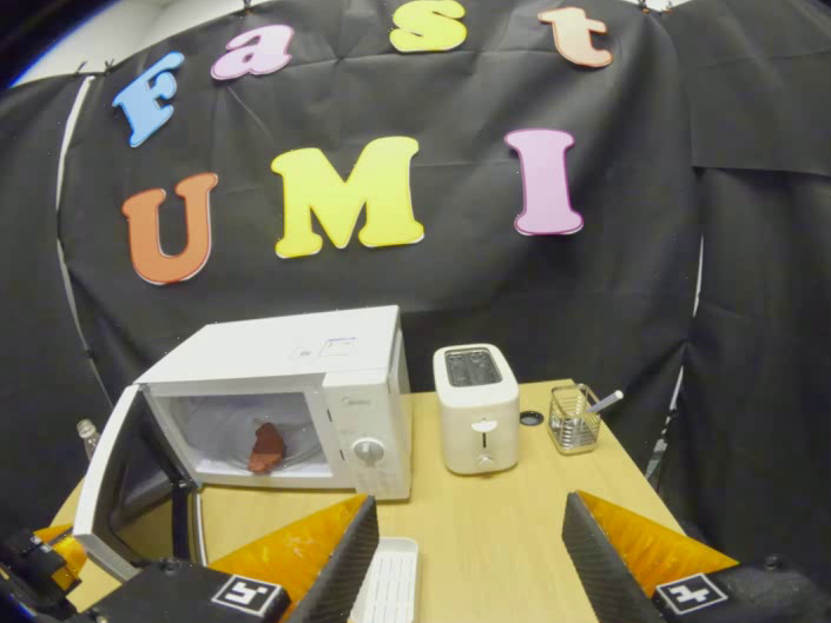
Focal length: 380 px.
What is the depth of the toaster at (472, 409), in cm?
58.7
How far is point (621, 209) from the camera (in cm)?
83.0
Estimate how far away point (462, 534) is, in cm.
48.9
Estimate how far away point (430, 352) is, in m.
0.96
